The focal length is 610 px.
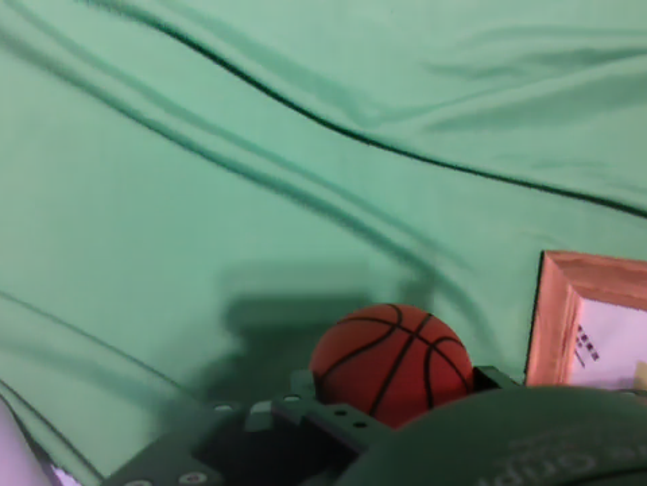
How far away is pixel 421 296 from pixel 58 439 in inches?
10.35

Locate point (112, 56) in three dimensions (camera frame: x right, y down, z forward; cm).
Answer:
(-13.6, -12.0, 38.7)

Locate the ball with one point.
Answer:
(394, 362)

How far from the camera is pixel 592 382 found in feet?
1.37

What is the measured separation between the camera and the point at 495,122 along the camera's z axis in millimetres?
426

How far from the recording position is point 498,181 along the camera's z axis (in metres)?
0.44

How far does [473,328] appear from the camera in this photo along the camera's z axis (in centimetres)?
44.3

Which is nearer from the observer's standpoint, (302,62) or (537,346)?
(302,62)

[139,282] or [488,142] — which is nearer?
[139,282]

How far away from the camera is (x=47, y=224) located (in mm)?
387

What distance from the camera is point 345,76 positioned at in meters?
0.41

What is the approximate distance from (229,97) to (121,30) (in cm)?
8.0

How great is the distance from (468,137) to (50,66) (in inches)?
10.96

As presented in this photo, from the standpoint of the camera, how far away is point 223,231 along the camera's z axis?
40.6cm

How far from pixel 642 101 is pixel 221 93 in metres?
0.30

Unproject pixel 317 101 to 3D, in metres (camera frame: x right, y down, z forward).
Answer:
(-0.004, -0.094, 0.408)

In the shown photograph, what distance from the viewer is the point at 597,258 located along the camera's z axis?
415mm

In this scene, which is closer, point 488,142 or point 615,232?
point 488,142
